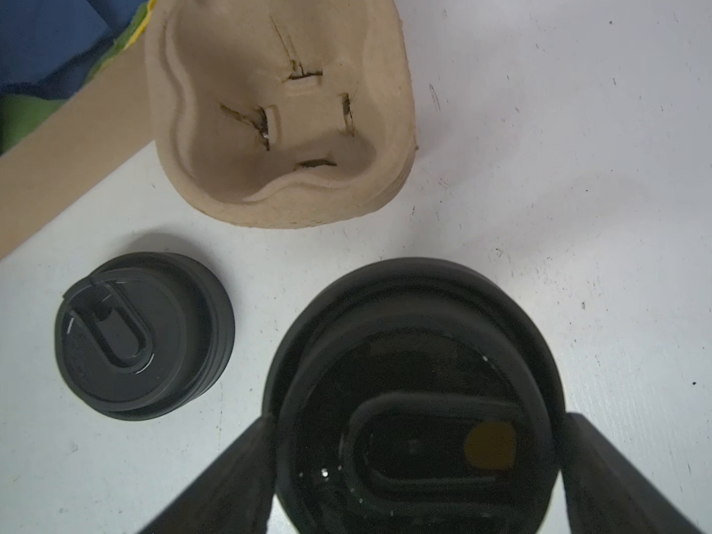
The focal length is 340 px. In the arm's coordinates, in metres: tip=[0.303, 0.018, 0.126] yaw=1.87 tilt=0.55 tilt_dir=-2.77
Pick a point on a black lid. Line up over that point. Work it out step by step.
Black lid: pixel (144, 321)
Going straight down, the gripper lands at: (406, 345)
Offset right in the picture ≈ -0.140 m
Offset up in the picture ≈ 0.016 m
Picture right, in the arm's axes = (cos(yaw), sin(yaw)) = (cos(1.87), sin(1.87)) = (-0.295, 0.956)
Picture up, in the arm's axes = (-sin(yaw), cos(yaw)) = (-0.956, -0.295)
Move = offset right × picture right + offset up × picture up = -0.140 × (-0.295, 0.956) + 0.016 × (-0.956, -0.295) = (0.026, -0.139) m
Goal = tip + move = (0.303, 0.018) + (0.026, -0.139) = (0.329, -0.121) m
Distance to move = √(0.026² + (-0.139)²) = 0.141 m
Lined up already (within 0.02 m)? 0.141 ≥ 0.02, so no
